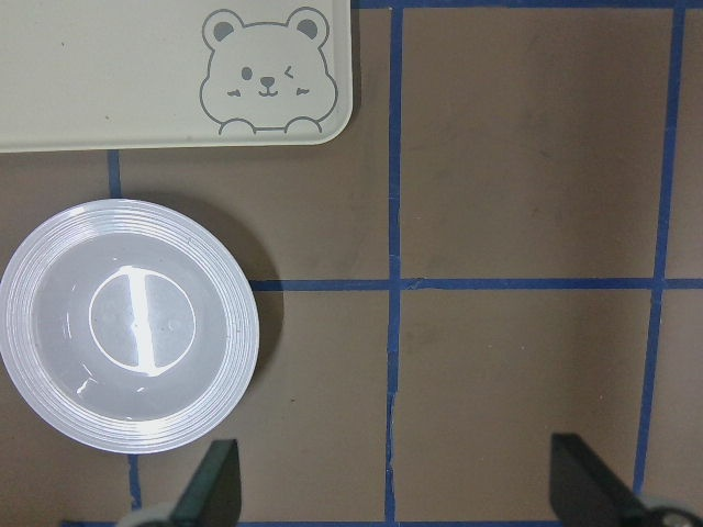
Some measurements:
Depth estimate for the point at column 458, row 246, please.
45.4 centimeters

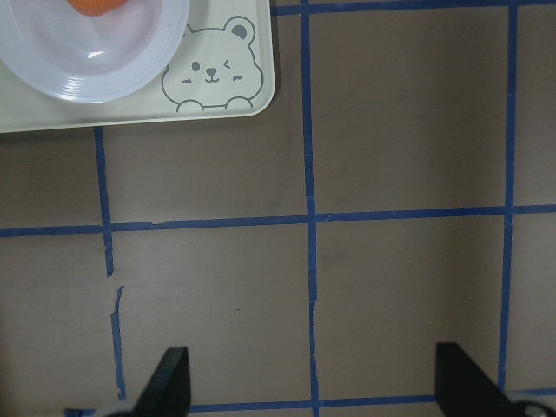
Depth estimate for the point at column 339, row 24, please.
45.4 centimeters

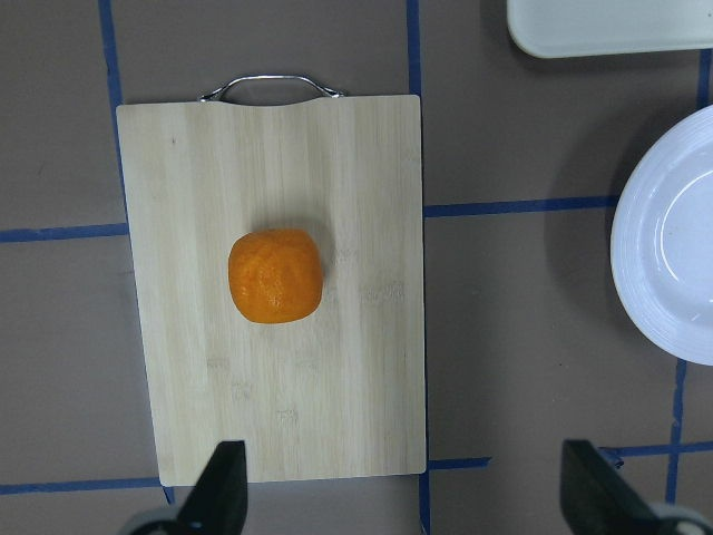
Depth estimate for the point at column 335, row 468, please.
46.9 centimeters

